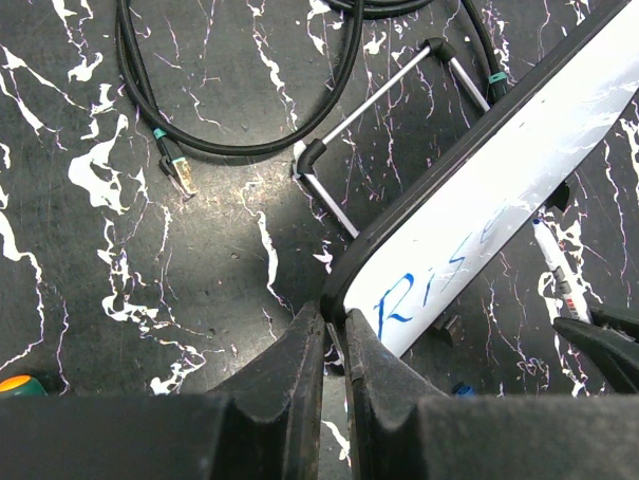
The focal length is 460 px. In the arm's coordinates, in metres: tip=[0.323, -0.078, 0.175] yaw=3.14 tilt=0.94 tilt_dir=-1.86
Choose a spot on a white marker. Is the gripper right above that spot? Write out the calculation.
White marker: pixel (574, 293)
Spot straight below the gripper: (248, 288)
Error right in the image ≈ 0.177 m
Error up in the image ≈ -0.002 m
Image right, in the arm's axes = (cos(yaw), sin(yaw)) = (cos(3.14), sin(3.14)) = (-1.000, 0.002)
Image up, in the arm's axes = (-sin(yaw), cos(yaw)) = (-0.002, -1.000)
Move = error right × image right + error up × image up = 0.177 × (-1.000, 0.002) + (-0.002) × (-0.002, -1.000) = (-0.177, 0.002) m
New position = tip + move = (0.323, -0.078) + (-0.177, 0.002) = (0.146, -0.076) m
Distance to move = √((-0.177)² + 0.002²) = 0.177 m
Lined up (within 0.02 m)? 0.177 ≥ 0.02, so no
